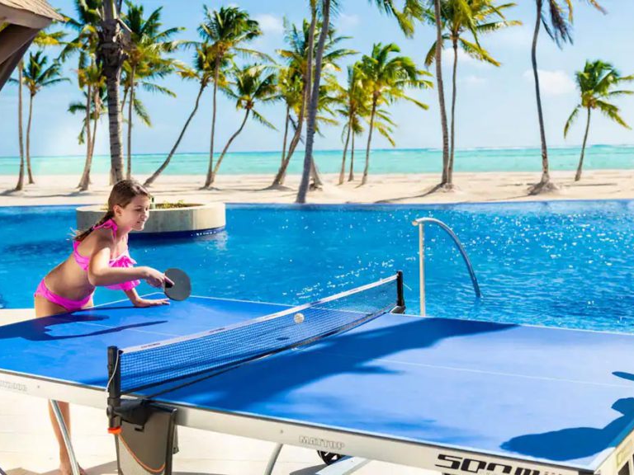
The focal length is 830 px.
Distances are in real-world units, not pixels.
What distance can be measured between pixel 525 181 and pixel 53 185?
31.8 meters

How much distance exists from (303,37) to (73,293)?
34.1 meters

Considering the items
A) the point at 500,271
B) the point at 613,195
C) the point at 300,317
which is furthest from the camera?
the point at 613,195

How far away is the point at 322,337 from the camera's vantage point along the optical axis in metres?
3.69

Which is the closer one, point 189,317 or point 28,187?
point 189,317

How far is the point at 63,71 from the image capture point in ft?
152

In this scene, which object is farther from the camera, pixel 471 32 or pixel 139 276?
pixel 471 32

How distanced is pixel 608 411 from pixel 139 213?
251cm

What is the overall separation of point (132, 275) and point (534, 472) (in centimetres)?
238

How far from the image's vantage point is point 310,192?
113 ft

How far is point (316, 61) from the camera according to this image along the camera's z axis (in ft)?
86.8

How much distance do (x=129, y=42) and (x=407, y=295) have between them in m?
11.7

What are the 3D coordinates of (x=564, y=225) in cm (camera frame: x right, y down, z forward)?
(577, -28, 1930)

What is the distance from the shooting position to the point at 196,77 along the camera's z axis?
41337mm

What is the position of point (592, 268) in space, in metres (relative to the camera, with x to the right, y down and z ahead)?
(4.31, 0.49, 12.95)

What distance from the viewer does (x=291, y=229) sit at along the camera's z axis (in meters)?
19.6

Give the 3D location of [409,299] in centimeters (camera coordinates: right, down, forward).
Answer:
(130, 87, 1157)

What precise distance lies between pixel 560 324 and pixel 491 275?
308 centimetres

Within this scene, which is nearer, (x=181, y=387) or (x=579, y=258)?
(x=181, y=387)

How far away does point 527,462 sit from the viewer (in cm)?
207

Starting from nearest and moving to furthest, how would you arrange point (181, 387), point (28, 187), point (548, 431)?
point (548, 431)
point (181, 387)
point (28, 187)

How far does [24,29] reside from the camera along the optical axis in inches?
257

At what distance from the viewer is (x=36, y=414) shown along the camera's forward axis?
5.24 meters
